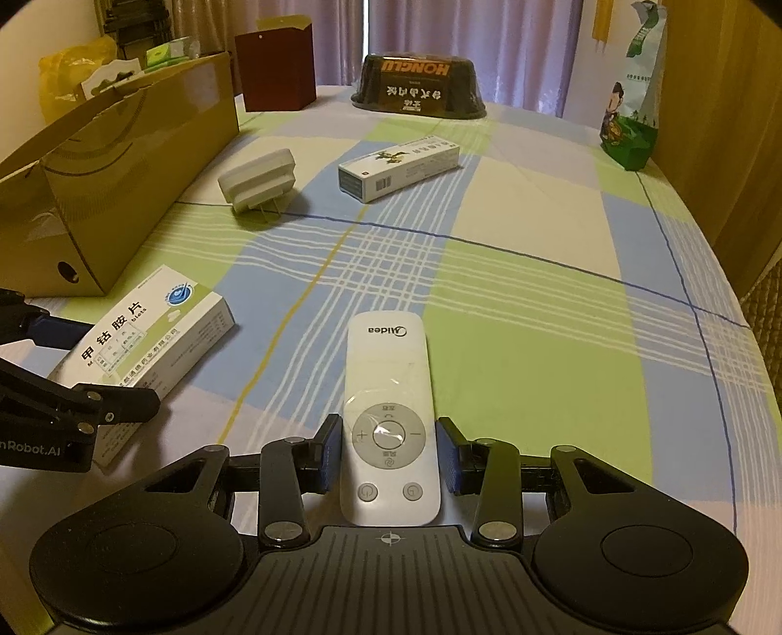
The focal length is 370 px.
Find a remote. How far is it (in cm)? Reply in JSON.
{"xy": [389, 479], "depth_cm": 12.6}
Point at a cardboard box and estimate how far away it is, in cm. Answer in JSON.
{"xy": [147, 342], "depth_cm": 17.1}
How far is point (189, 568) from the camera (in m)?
0.042
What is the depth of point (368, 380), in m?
0.154
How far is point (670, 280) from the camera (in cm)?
25.3
